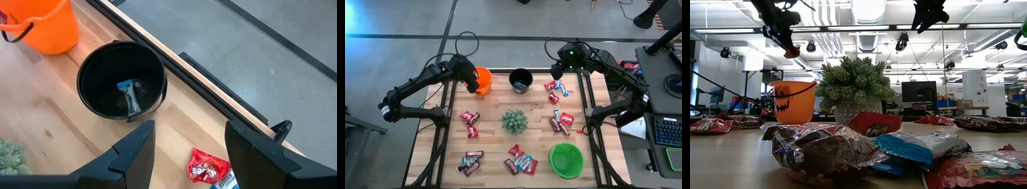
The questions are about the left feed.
Does the blue candy at (129,95) lie beyond 790 mm of the camera? (yes/no)
No.
How much farther from the camera is point (131,8) than point (73,17)? No need to be exact.
1226 mm.
Depth check: which is nearer the camera, point (299,69) or point (215,150)?
Point (215,150).
What's the straight distance from point (333,131) over to the blue candy at (129,95)? No need to be exact.
1409 mm.
Can you tell how far point (333,131) is from the camera? No need to be exact.
1267 mm.
Give me the direct distance from point (100,75) to point (131,8). No need to be exact.
1437 mm.
In this image, is point (267,181) over 30 mm away from the camera? (yes/no)
Yes.
